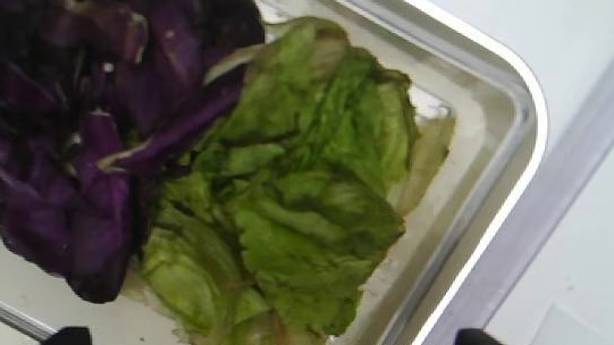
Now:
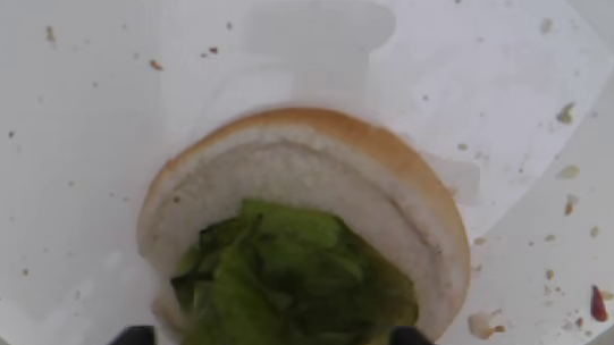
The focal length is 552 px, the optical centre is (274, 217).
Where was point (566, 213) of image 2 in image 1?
out of view
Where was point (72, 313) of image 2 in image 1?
out of view
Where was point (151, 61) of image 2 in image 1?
out of view
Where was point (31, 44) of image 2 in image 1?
out of view
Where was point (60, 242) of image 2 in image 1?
out of view
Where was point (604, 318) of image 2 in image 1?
out of view
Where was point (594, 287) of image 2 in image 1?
out of view
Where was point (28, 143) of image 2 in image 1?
out of view
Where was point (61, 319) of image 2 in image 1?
out of view
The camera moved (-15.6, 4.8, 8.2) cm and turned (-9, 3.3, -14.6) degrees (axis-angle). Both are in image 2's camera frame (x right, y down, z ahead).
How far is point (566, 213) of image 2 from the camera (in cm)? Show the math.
In image 1: out of view, so can't triangulate
Depth by eye ≈ 15.8 cm
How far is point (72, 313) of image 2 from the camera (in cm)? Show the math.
In image 1: out of view, so can't triangulate
Depth by eye ≈ 18.3 cm
